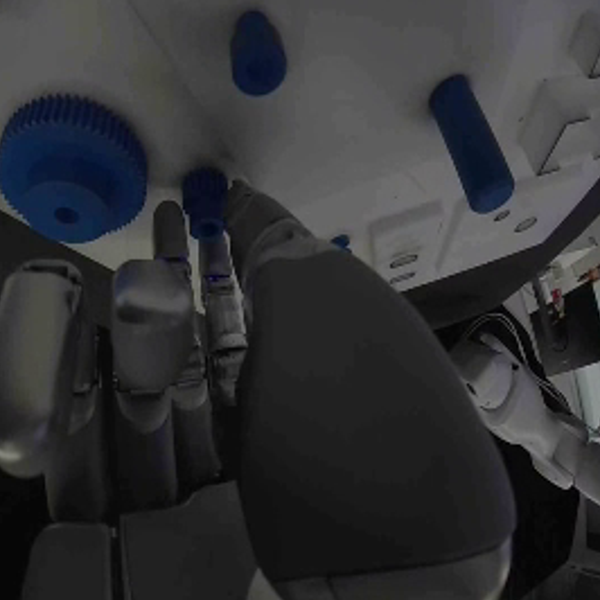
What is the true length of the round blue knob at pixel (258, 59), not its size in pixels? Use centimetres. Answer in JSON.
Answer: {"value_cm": 1.8}
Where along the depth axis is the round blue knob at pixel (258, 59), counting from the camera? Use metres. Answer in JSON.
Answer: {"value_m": 0.059}
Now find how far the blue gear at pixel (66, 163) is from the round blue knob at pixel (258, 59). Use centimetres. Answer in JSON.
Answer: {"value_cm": 7.3}
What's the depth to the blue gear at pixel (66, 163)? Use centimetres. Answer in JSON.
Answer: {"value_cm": 8.5}
